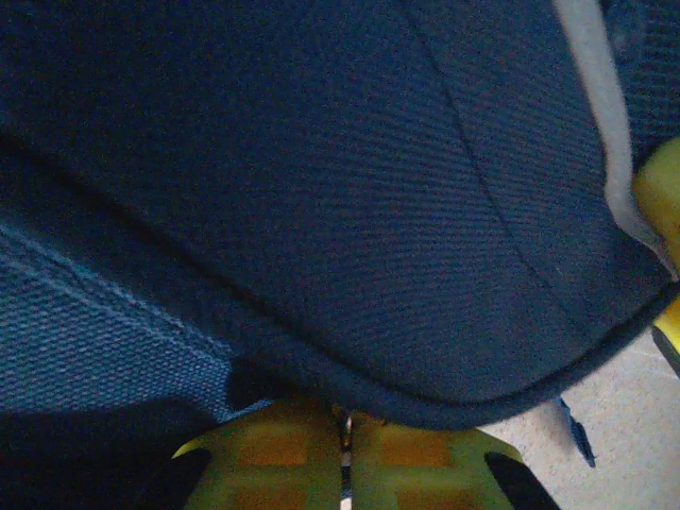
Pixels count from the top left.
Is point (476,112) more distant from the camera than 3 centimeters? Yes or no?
Yes
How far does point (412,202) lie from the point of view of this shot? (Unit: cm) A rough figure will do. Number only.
6
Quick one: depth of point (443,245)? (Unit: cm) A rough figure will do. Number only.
6
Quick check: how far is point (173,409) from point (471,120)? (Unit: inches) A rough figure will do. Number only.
3
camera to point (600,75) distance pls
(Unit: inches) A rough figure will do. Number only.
3
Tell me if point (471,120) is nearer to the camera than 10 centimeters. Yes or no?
Yes
